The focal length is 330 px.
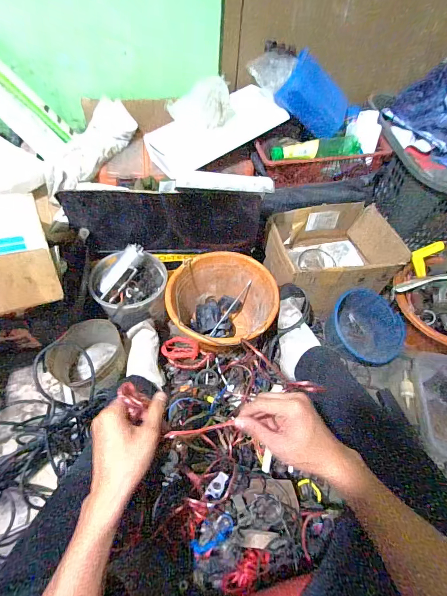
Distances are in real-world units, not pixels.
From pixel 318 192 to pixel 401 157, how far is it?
0.208m

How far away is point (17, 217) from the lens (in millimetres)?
567

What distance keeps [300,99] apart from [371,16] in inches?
10.90

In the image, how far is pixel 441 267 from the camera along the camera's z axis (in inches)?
34.56

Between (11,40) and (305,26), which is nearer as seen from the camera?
(11,40)

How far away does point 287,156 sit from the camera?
81.3cm

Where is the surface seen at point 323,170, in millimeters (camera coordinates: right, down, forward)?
(258, -331, 864)

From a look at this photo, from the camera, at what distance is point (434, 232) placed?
35.29 inches

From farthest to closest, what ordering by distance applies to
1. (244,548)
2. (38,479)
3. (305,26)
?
1. (305,26)
2. (38,479)
3. (244,548)

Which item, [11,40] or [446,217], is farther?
[446,217]

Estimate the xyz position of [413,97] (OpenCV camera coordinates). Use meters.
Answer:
(0.536, -0.567, 0.942)

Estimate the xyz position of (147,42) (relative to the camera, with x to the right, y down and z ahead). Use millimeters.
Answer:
(-179, -600, 783)

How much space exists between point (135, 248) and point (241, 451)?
19.59 inches

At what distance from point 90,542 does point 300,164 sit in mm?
847

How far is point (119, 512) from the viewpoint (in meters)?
0.348

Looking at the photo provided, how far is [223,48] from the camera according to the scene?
0.824 m

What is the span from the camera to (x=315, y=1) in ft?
2.604

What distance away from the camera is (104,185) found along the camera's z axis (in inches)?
31.63

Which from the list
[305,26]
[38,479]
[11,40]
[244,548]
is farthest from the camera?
[305,26]

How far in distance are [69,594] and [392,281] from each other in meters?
0.834

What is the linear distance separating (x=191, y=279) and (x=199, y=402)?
0.306m

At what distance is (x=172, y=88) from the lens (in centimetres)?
86.1
